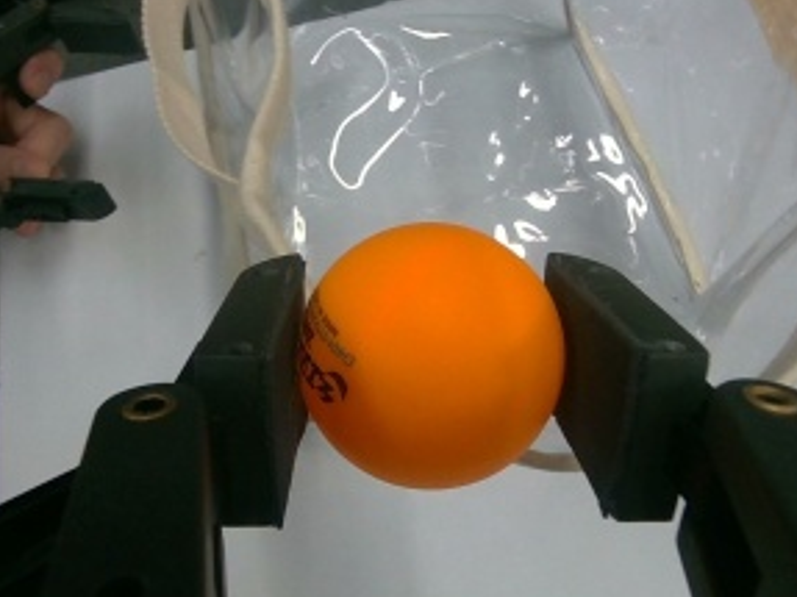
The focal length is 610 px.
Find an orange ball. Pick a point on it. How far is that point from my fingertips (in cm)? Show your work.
Where the fingertips would meet: pixel (429, 351), depth ≈ 11.2 cm
Orange ball: pixel (429, 351), depth ≈ 8.6 cm
Ahead = object depth - fingertip depth = 8.6 - 11.2 = -2.6 cm
Right of the fingertips ≈ -0.2 cm
Down from the fingertips ≈ -0.2 cm
Distance = sqrt(ahead^2 + right^2 + down^2) = sqrt((-2.6)^2 + (-0.2)^2 + (-0.2)^2) = 2.6 cm
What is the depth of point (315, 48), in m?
0.392
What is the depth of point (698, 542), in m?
0.073
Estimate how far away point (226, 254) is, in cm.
36.0
